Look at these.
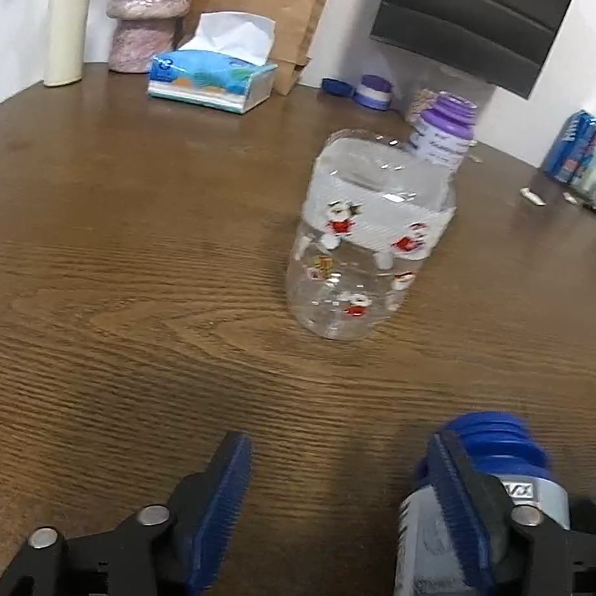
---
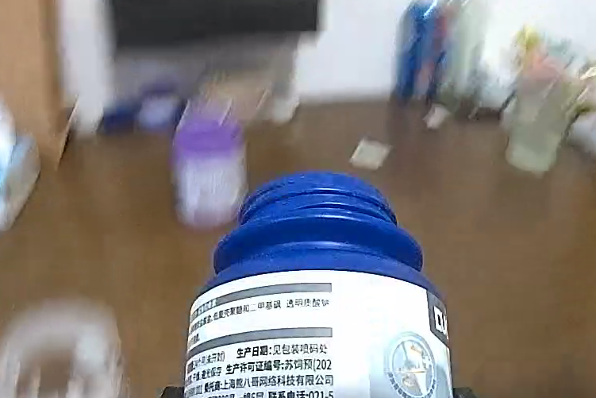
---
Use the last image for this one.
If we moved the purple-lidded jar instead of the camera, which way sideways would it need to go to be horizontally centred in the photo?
Right.

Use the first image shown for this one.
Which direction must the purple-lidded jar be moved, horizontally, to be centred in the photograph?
Left.

